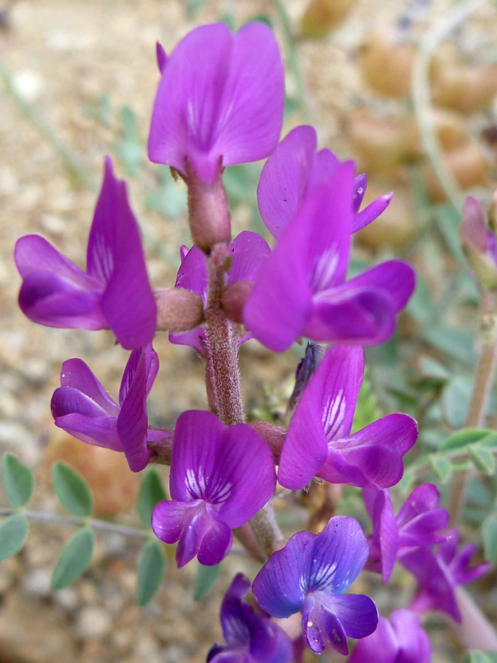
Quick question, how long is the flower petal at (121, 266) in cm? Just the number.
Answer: 1.8
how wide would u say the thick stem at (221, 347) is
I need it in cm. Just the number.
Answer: 0.3
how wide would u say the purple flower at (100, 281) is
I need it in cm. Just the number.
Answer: 1.4
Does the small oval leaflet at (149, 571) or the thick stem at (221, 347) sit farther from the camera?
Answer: small oval leaflet
